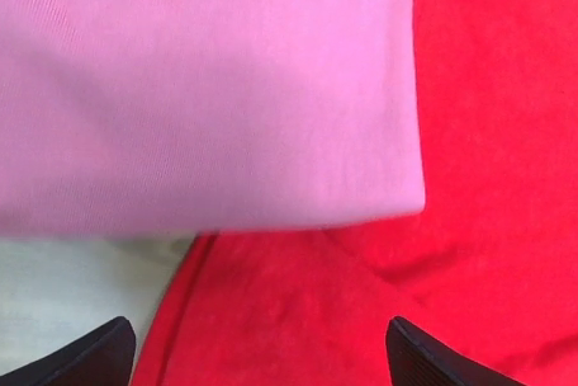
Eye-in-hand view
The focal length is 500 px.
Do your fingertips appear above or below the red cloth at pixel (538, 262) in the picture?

Below

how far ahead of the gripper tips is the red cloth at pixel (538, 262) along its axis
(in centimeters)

Approx. 8.0 centimeters

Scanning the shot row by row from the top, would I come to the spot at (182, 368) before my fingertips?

No

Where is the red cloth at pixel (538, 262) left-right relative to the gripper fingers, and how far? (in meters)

0.138 meters to the right

